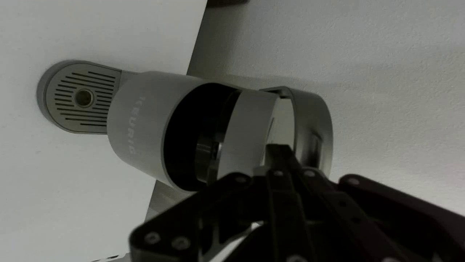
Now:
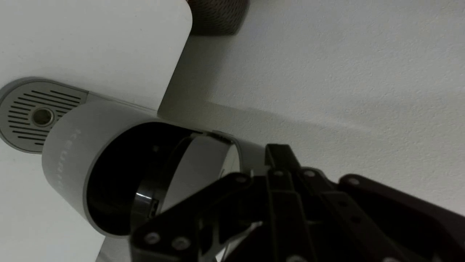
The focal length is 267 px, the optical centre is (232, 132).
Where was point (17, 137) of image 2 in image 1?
[65, 118]
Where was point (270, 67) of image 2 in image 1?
[287, 31]
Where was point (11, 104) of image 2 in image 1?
[56, 87]
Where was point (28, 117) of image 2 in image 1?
[72, 99]
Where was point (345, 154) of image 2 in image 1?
[374, 110]
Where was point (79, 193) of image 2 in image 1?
[155, 153]
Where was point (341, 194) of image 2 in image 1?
on the gripper
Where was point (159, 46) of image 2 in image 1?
[179, 19]
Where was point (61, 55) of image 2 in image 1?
[93, 36]
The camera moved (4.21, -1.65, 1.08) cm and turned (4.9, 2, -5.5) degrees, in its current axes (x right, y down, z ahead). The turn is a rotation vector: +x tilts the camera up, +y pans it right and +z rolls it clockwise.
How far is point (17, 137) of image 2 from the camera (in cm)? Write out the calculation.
Match in image 1: (65, 118)
Lens distortion: small
With the camera's turn undone = (65, 118) rotated by (-4.9, -2, 5.5) degrees = (53, 124)
Shift in x = 53 - 17 = 36 px
Pixels from centre = 53 - 232 = -179 px
Depth = (focal length * move right - pixels from centre * move ahead) / shift = (267 * 4.21 - (-179) * 1.08) / 36 = (1124.07 - (-193.32)) / 36 = 1317.39 / 36 = 36.6 cm
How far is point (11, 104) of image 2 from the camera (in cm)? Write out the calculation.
Match in image 1: (56, 87)
Lens distortion: small
With the camera's turn undone = (56, 87) rotated by (-4.9, -2, 5.5) degrees = (49, 92)
Shift in x = 49 - 11 = 38 px
Pixels from centre = 49 - 232 = -183 px
Depth = (focal length * move right - pixels from centre * move ahead) / shift = (267 * 4.21 - (-183) * 1.08) / 38 = (1124.07 - (-197.64)) / 38 = 1321.71 / 38 = 34.8 cm
